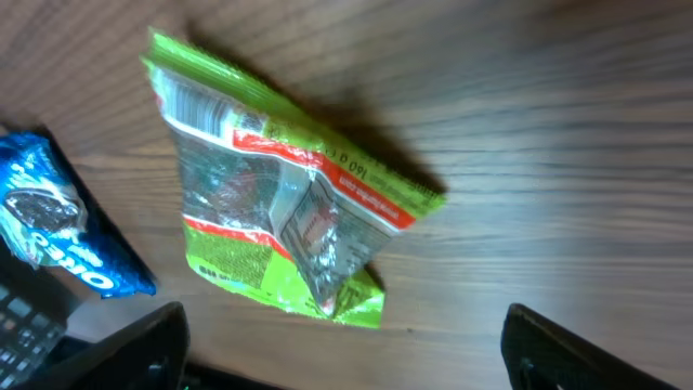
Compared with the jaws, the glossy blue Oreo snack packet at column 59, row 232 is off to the left.
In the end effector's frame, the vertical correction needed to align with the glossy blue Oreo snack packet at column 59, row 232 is 76 mm down.
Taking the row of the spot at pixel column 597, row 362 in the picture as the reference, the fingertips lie above it.
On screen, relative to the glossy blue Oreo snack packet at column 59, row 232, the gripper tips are lower.
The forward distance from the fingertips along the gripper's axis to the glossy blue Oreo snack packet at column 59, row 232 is 172 mm.
